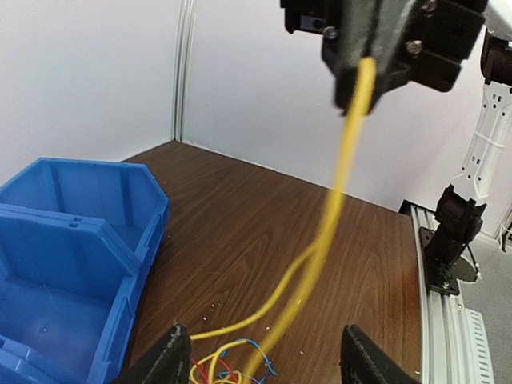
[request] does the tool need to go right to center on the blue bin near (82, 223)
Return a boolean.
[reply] false
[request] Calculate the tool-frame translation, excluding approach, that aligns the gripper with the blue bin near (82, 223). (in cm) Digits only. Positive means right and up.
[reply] (-18.5, -3.0)
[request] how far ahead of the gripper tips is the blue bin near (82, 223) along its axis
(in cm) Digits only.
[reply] 13.6
